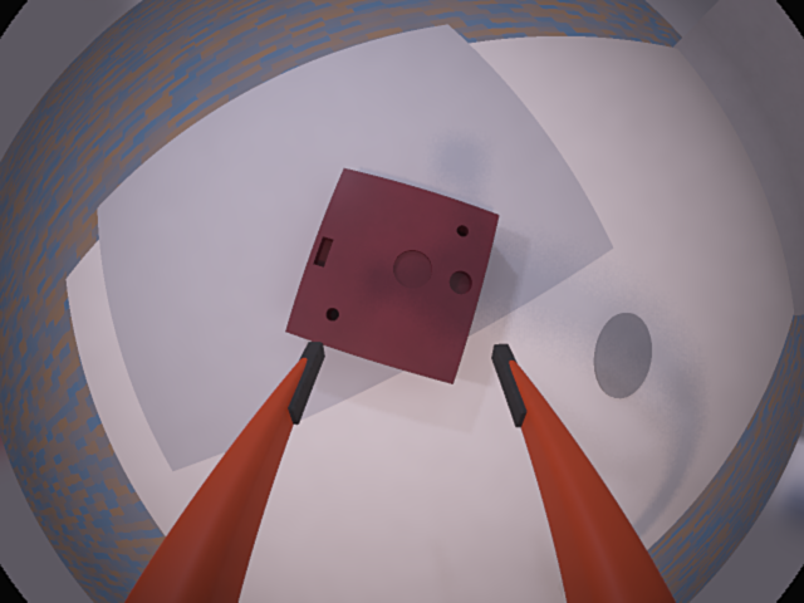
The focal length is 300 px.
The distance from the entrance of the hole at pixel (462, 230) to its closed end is 1.8 cm.
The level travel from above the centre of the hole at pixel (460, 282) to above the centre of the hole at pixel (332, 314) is 10.4 cm.
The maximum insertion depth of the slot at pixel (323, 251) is 1.1 cm.
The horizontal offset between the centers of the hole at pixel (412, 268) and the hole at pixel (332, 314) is 7.2 cm.
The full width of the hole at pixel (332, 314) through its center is 1.1 cm.
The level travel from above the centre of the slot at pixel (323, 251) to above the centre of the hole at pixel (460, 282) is 11.2 cm.
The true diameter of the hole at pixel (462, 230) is 1.0 cm.
